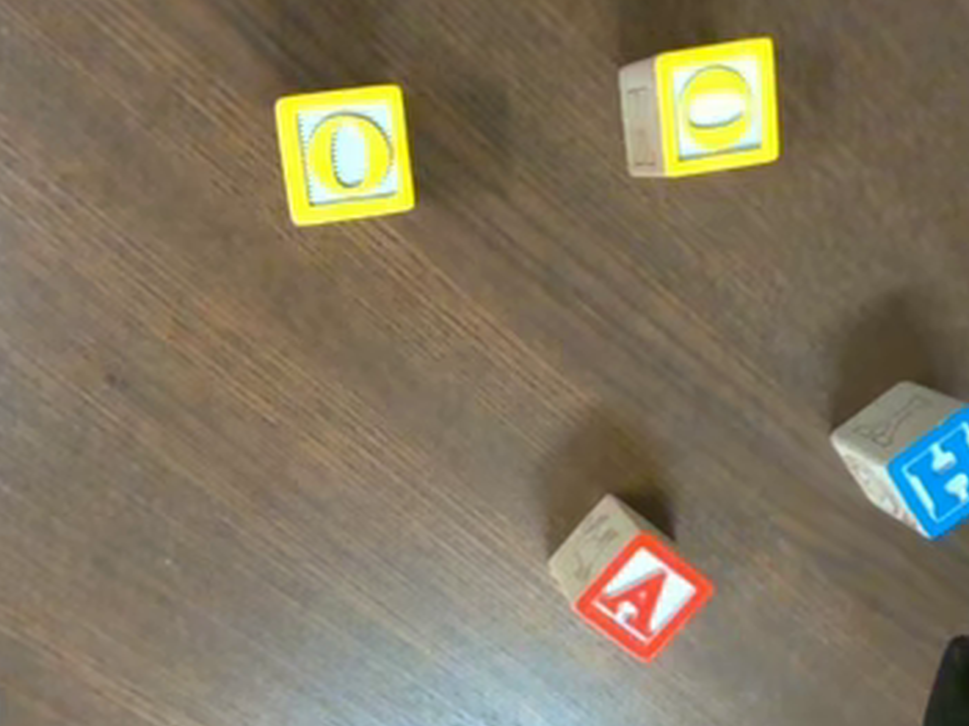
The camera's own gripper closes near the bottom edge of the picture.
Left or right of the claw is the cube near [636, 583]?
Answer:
right
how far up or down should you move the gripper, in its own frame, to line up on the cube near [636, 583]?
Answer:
down by 86mm
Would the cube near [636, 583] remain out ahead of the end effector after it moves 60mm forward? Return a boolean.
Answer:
true
